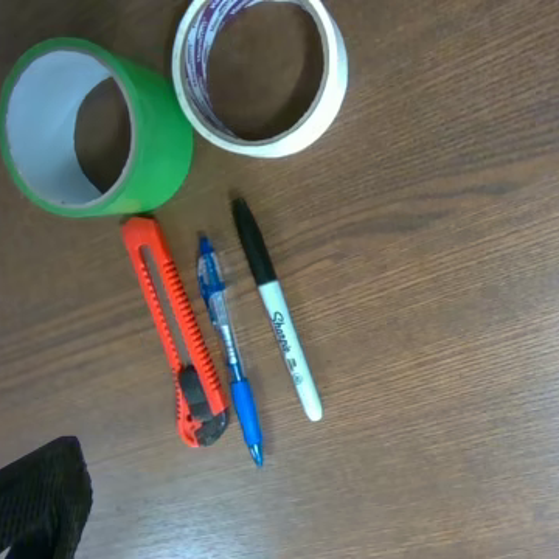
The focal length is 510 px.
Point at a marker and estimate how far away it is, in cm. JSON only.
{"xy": [260, 261], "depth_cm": 29.0}
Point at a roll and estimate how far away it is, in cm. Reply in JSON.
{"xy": [65, 64], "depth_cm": 26.9}
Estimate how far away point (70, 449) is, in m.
0.089
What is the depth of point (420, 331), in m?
0.283
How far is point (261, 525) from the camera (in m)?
0.328
